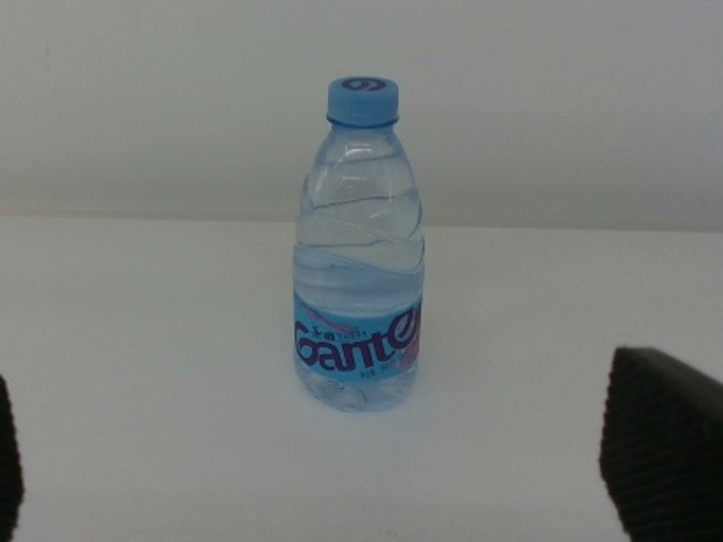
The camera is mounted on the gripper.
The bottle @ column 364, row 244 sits 233 millimetres from the gripper's fingertips.
